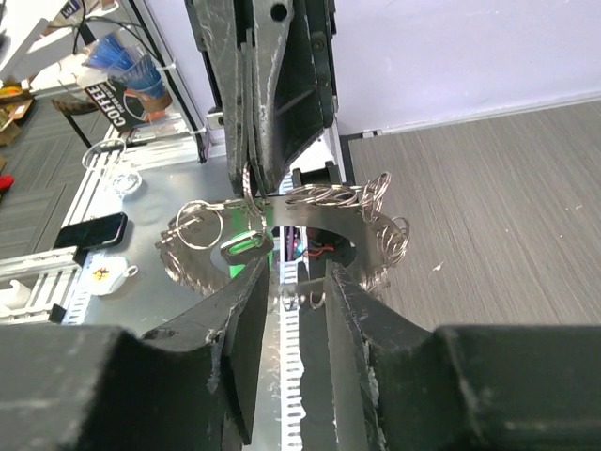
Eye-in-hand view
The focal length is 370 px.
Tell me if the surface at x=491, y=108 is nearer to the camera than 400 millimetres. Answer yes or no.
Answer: No
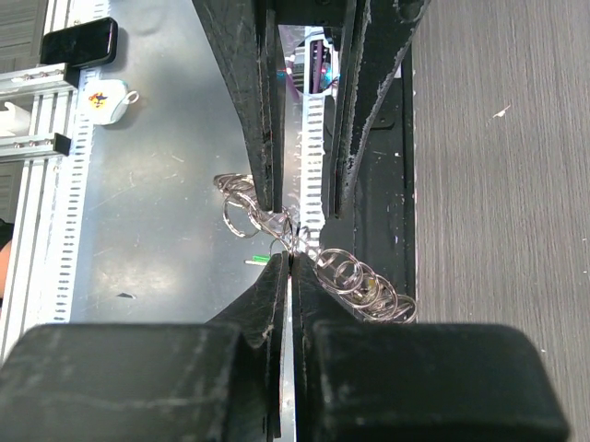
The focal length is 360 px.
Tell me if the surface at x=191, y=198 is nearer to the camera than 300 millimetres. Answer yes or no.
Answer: No
